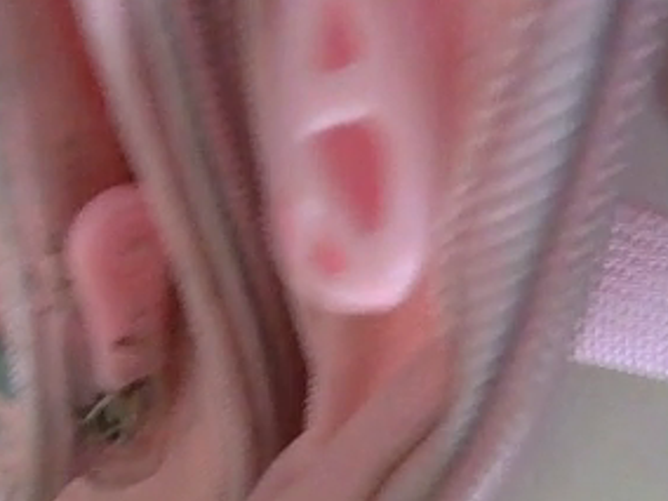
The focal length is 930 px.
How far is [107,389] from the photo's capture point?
0.438 ft

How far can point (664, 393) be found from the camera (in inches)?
4.84

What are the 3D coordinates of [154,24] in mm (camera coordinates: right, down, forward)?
(-17, -21, 92)

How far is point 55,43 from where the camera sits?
10.8cm

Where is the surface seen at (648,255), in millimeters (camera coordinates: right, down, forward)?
(39, 1, 113)

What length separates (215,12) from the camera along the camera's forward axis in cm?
9.3

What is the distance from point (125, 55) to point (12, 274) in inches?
1.60

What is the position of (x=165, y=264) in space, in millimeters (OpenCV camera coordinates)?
(-21, 2, 121)

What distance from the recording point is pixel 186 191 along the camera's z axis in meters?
0.103

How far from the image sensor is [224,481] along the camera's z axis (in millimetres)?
137

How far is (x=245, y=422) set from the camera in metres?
0.125

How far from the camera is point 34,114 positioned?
0.111m

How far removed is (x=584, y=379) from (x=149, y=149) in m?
0.072

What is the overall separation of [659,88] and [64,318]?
80 millimetres

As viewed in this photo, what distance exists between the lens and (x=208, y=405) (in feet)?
0.432
